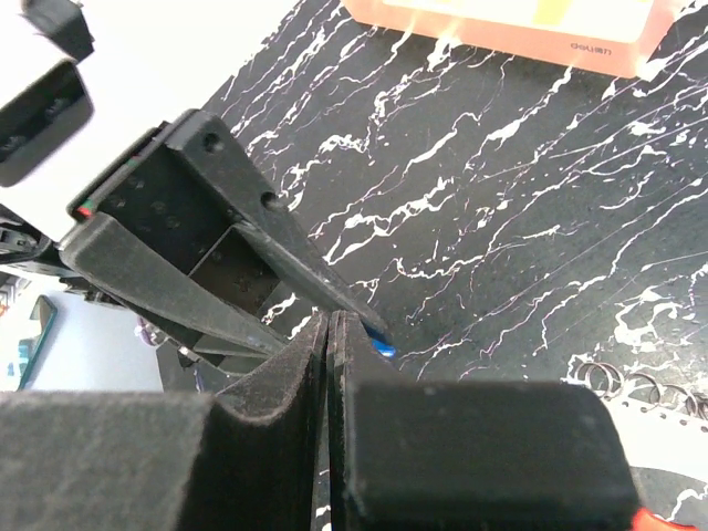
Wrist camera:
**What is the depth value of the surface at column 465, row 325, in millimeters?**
Roughly 350mm.

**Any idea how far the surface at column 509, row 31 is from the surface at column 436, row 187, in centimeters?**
Roughly 14.2cm.

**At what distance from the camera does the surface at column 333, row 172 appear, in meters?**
Roughly 0.473m.

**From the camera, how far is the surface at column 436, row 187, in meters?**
Roughly 0.398m.

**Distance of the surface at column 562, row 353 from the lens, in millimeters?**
Roughly 306mm.

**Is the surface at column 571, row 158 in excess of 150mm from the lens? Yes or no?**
Yes.

